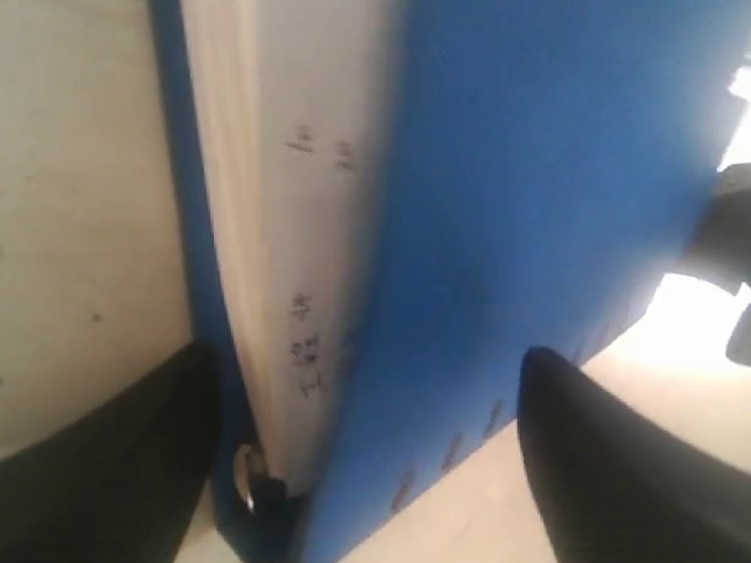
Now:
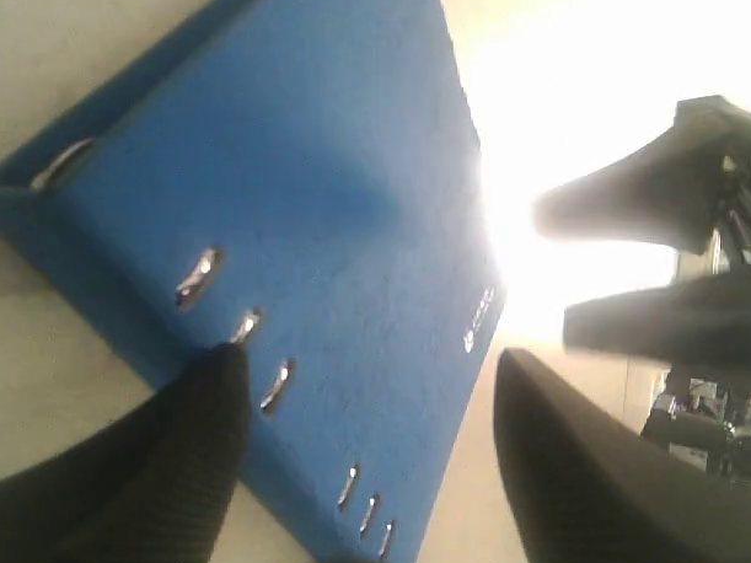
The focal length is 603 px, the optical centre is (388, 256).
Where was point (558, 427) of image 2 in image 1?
on the gripper
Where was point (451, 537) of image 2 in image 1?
hidden
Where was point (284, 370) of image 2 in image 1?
moved
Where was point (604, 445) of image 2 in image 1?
on the gripper
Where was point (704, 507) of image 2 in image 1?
on the gripper
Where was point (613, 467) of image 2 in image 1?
on the gripper
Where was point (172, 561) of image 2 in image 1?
on the gripper
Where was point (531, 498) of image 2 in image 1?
on the gripper
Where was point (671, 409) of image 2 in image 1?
out of view
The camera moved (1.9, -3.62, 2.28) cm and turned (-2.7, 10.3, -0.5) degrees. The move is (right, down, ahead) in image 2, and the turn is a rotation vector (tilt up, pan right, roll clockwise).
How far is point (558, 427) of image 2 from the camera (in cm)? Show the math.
Match in image 1: it moves with the camera, so can't triangulate
Estimated depth ≈ 9.1 cm
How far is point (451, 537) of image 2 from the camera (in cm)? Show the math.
Match in image 1: hidden, so can't triangulate
Estimated depth ≈ 30.1 cm
